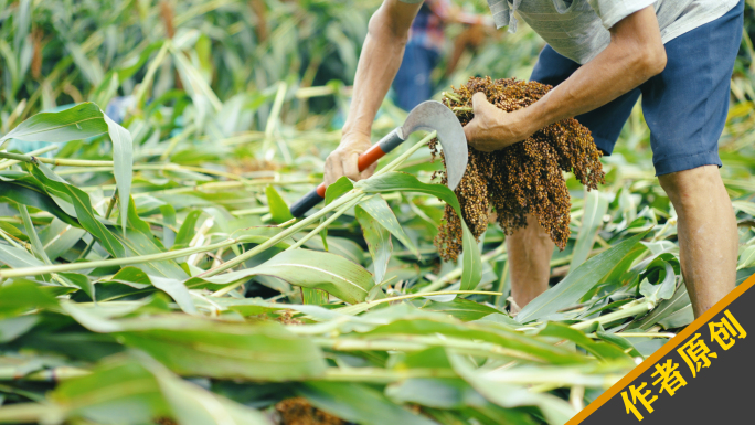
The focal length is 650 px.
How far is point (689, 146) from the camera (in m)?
1.133
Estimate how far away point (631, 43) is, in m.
1.017
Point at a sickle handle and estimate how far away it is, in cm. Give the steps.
Location: (361, 165)
Endpoints: (291, 214), (400, 134)
Span in the image = √((400 − 291)² + (214 − 134)²) = 135 px
Physical span ≈ 26.4 cm
Depth = focal length × physical span ÷ span in the image = 650 × 26.4 ÷ 135 = 127.1 cm
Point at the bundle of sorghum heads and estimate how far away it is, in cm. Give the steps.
Location: (517, 170)
Endpoints: (455, 258), (550, 86)
Span in the image = √((550 − 455)² + (258 − 86)²) = 196 px
Physical span ≈ 35.5 cm
Depth = focal length × physical span ÷ span in the image = 650 × 35.5 ÷ 196 = 117.7 cm
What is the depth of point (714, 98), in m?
1.161
